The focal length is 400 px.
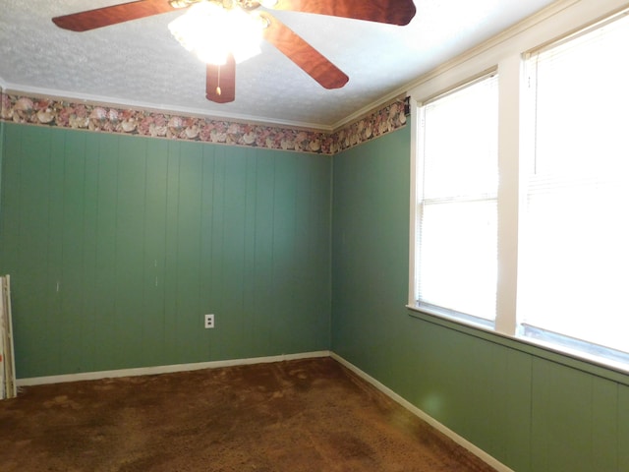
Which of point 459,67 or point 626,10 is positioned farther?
point 459,67

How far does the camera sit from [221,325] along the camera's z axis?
362 cm

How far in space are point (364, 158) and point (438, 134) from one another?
35.4 inches

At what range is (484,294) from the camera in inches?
88.0

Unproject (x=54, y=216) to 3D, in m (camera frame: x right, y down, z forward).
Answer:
(-2.06, -0.15, 3.14)

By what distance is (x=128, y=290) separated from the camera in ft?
11.0

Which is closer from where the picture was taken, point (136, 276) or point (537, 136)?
point (537, 136)

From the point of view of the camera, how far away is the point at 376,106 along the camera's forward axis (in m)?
3.23

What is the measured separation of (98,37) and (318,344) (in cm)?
308

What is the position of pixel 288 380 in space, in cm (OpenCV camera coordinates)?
(-22, 121, 332)

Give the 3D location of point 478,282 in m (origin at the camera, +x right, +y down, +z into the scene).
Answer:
(0.94, 0.27, 2.28)

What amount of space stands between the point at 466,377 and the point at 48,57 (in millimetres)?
3218

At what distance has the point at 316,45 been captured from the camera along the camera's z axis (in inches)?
89.5

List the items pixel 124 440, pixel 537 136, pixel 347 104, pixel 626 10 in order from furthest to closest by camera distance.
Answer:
pixel 347 104 → pixel 124 440 → pixel 537 136 → pixel 626 10

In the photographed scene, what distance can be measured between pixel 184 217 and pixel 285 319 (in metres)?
1.35

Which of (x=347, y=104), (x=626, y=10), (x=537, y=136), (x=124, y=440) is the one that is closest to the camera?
(x=626, y=10)

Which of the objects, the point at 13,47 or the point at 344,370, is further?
the point at 344,370

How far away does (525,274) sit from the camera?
2.02m

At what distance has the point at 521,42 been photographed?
2.01 meters

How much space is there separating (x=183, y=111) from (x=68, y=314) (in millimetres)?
1927

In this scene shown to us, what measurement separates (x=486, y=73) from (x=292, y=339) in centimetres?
280

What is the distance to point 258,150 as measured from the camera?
3736 mm

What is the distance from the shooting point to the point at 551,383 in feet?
6.05
